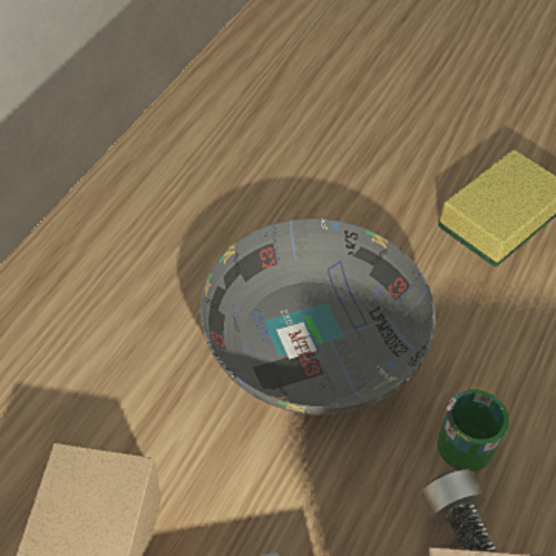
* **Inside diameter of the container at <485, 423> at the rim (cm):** 3
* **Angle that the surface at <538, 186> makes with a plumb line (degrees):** 90
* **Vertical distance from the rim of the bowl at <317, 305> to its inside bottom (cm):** 4
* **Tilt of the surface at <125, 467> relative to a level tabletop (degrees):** 0
